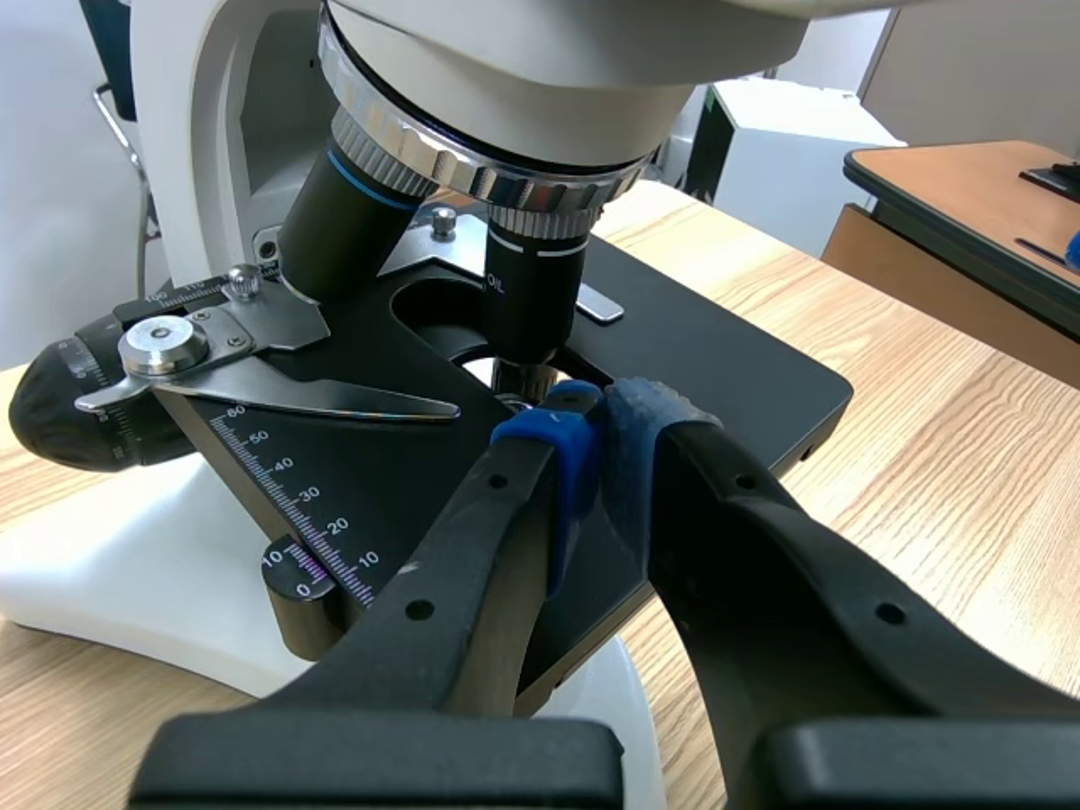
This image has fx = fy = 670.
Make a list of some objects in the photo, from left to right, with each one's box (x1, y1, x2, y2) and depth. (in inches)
wooden desk: [0, 184, 1080, 810]; 17.7 in
white microscope: [0, 0, 899, 808]; 7.8 in
white box: [682, 78, 906, 258]; 65.8 in
wooden desk: [824, 142, 1080, 386]; 32.1 in

